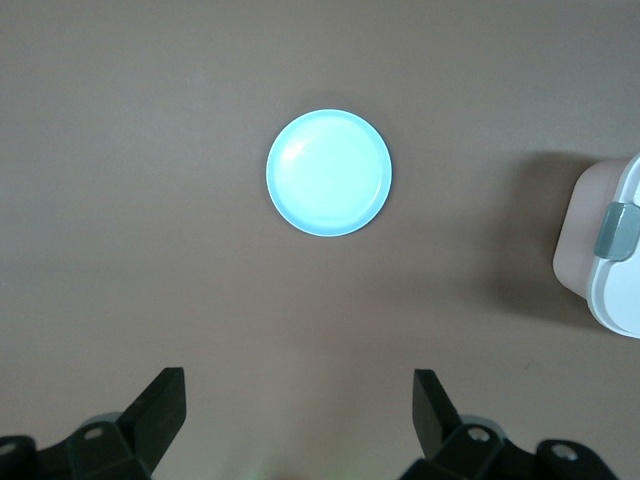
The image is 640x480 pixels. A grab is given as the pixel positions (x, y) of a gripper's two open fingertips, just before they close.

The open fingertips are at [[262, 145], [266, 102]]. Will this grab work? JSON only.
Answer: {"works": false, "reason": "misses"}

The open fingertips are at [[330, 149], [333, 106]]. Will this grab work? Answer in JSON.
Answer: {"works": true}

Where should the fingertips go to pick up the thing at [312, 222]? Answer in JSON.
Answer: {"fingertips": [[330, 151], [333, 103]]}

